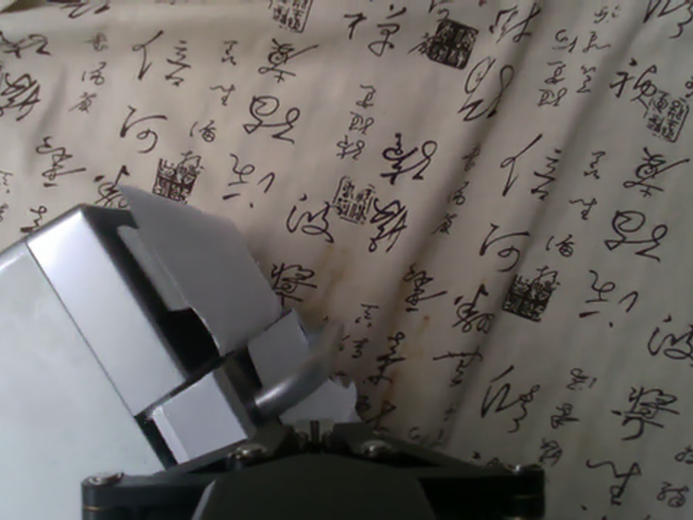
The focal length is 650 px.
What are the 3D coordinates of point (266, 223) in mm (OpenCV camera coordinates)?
(-62, -29, 501)

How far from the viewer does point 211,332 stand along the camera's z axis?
10.28 inches

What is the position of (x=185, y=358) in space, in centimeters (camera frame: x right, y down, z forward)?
(-6.0, 3.7, 24.2)

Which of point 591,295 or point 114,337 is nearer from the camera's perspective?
point 114,337

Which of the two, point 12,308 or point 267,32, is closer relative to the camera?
point 12,308

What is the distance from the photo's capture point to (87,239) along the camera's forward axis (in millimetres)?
239

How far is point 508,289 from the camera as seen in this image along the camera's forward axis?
1.621 feet

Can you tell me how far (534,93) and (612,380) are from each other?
0.220 metres

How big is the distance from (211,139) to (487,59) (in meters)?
0.216

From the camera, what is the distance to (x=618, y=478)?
496mm

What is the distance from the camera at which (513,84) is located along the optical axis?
1.598ft

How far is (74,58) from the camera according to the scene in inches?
19.69

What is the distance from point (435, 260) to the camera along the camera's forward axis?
493 millimetres

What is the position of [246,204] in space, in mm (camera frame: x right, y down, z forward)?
(-78, -43, 501)

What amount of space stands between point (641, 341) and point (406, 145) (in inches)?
8.92

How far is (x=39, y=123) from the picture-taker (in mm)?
503

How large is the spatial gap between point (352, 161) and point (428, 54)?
9.7cm

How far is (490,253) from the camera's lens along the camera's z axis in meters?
0.489

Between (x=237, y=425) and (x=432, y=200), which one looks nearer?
(x=237, y=425)

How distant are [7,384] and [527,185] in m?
0.372

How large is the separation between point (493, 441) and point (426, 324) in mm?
101
